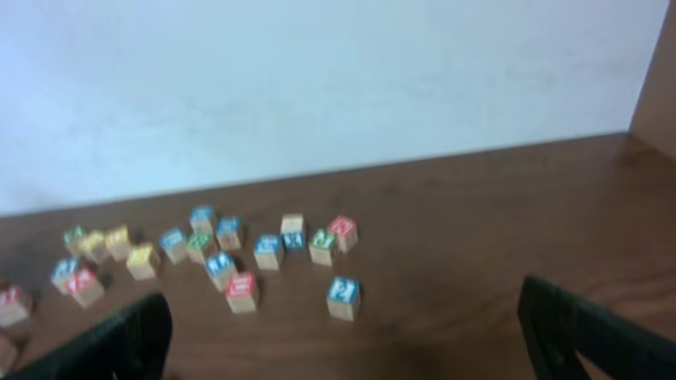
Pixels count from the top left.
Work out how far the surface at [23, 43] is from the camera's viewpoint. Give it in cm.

about 48.9 cm

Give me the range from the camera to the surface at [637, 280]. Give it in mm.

about 386 mm

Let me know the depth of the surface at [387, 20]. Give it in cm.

about 50.2 cm

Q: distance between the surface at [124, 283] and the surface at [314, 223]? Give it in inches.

about 10.9 in

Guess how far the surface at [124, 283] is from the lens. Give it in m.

about 0.472 m

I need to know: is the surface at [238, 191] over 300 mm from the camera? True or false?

true

